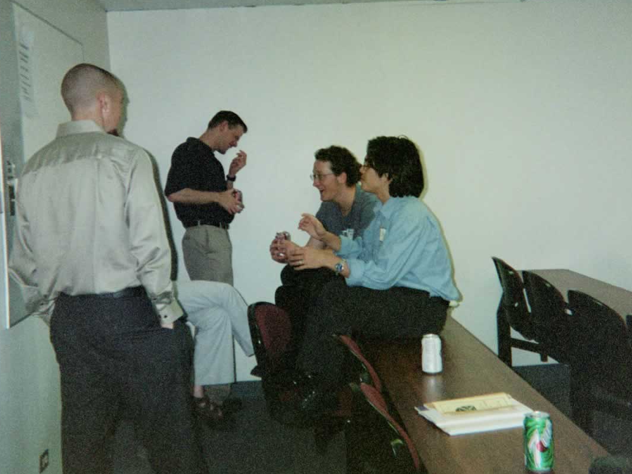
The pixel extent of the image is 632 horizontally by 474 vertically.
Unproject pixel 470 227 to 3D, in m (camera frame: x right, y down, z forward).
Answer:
(1.08, -0.07, 4.31)

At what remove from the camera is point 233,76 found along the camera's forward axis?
13.6 ft

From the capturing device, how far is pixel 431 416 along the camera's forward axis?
170 centimetres

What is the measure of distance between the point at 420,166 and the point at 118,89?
1316 millimetres

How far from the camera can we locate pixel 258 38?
4.14 m

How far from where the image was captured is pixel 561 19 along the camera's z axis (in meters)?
4.20

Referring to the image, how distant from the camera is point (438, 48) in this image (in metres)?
4.19

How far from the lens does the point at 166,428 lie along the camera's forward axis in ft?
6.86

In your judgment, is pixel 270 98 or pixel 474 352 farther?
pixel 270 98

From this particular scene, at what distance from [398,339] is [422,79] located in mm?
2263

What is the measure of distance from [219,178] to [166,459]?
2.19 metres

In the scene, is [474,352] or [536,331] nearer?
[474,352]

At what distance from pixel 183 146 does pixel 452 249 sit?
76.7 inches

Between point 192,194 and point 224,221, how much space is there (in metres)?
0.32

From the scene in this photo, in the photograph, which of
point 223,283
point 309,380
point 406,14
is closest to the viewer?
point 309,380

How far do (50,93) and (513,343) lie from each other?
9.65ft

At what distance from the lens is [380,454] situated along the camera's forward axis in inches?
62.0

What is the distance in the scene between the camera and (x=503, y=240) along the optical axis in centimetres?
433

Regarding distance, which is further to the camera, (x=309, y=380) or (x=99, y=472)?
(x=309, y=380)

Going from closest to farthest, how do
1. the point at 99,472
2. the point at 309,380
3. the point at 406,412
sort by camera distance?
1. the point at 406,412
2. the point at 99,472
3. the point at 309,380

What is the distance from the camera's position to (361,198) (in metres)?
3.70

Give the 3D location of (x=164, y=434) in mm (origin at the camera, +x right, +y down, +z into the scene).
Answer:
(-501, 651, 2094)

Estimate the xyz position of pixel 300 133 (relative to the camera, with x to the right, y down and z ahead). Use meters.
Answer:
(-0.10, -0.71, 4.21)
